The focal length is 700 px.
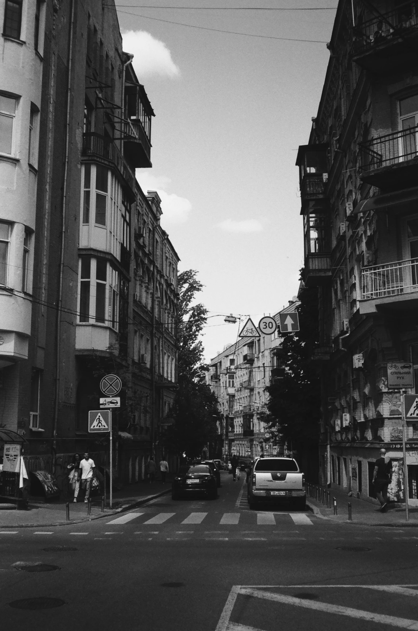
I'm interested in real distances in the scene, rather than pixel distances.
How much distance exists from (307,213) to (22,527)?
24.3 metres

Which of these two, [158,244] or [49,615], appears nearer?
[49,615]

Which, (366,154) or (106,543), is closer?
(106,543)

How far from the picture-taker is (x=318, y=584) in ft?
29.1

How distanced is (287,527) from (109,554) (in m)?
6.05

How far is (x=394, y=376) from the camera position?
18.5 metres

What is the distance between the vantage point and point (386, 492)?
65.1ft

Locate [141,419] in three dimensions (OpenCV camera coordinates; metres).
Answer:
(-4.09, 6.30, 42.56)

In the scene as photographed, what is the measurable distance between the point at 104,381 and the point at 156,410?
1093 inches

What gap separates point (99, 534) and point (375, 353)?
39.1ft

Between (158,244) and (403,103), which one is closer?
(403,103)

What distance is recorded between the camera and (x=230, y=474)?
68.2 m

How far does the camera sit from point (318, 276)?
111ft

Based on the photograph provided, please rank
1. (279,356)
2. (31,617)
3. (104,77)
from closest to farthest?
1. (31,617)
2. (104,77)
3. (279,356)

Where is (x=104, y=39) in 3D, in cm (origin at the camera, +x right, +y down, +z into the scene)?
(-499, -1323, 3375)

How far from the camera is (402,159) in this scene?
21.5 metres

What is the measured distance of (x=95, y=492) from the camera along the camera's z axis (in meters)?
25.8

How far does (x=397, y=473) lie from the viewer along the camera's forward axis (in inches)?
806

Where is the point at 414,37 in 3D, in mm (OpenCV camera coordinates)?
(6012, -8132, 20641)

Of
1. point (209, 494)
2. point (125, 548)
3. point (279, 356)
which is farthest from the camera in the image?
point (279, 356)

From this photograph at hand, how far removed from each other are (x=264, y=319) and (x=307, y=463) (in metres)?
19.9

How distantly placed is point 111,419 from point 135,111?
73.2 ft

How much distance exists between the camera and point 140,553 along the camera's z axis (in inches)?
451
